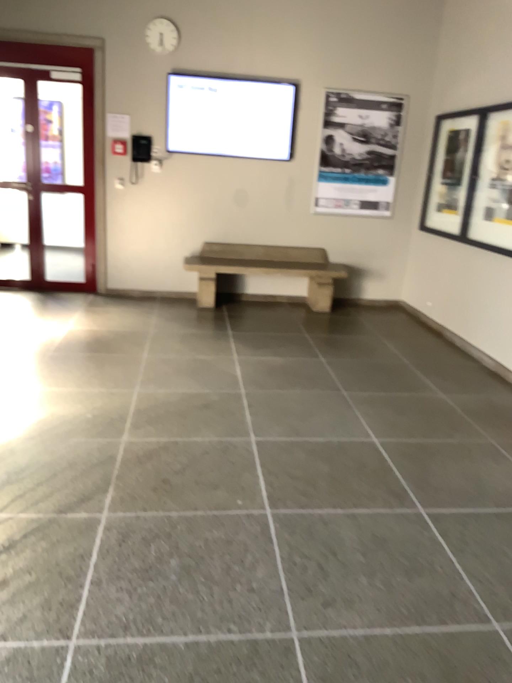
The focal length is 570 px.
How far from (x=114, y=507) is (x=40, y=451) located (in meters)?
0.65

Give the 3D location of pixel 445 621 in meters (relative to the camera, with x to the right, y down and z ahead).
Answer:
(0.63, 0.95, 1.94)

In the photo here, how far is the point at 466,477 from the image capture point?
2879 mm

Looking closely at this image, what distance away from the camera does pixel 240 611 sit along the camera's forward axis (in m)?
1.92

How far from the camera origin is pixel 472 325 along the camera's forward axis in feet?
15.9

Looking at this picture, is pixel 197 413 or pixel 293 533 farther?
pixel 197 413

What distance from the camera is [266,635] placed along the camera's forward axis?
183 centimetres

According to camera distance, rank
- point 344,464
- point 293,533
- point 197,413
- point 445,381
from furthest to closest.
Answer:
point 445,381 → point 197,413 → point 344,464 → point 293,533

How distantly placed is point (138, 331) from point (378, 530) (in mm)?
3065

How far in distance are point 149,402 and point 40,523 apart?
1.26m

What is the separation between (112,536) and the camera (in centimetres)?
226

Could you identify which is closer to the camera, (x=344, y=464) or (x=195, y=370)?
(x=344, y=464)

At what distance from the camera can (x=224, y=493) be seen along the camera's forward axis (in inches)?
102

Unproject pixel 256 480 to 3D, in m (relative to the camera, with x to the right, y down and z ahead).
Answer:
(-0.01, 0.67, 2.72)

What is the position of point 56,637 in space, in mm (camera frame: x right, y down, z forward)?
(-622, 921, 1775)

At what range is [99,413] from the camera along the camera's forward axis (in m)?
3.31

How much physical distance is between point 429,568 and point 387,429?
48.2 inches

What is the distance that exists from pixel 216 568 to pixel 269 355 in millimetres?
2524

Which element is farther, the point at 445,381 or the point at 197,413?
the point at 445,381

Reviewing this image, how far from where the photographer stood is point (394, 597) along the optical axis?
203 centimetres

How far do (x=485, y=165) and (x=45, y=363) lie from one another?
12.5ft

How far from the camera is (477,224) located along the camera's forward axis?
4812 millimetres

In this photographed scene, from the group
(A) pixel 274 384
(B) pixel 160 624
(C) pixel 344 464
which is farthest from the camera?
(A) pixel 274 384
